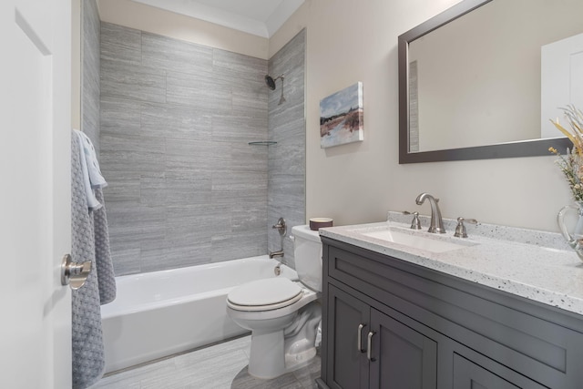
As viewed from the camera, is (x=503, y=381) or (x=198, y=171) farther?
(x=198, y=171)

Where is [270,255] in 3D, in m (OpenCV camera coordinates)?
(-0.20, 0.58, 2.61)

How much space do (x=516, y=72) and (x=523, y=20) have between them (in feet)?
0.62

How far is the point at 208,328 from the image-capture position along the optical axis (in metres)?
1.97

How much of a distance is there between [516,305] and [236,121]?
2607mm

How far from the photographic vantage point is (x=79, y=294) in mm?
1118

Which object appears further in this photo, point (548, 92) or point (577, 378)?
point (548, 92)

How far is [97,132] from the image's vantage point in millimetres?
2174

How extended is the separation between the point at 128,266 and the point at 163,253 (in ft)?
0.92

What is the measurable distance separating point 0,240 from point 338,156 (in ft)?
5.86

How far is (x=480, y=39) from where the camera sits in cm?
117

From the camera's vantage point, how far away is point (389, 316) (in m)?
0.97

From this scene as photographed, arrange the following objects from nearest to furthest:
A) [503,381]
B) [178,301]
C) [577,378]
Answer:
1. [577,378]
2. [503,381]
3. [178,301]

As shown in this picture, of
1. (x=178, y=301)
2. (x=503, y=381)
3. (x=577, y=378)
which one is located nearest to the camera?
(x=577, y=378)

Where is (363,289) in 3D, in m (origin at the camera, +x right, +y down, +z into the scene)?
(0.29, 0.38, 1.09)

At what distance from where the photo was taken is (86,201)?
120 centimetres

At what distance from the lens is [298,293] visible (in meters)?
1.68

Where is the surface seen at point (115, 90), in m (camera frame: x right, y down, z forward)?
(-1.46, -0.86, 2.28)

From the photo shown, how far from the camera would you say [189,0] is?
8.16 feet

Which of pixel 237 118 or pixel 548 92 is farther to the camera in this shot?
pixel 237 118

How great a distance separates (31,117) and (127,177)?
6.74 feet

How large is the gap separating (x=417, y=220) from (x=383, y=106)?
0.70m

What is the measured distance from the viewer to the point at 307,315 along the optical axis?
1899mm
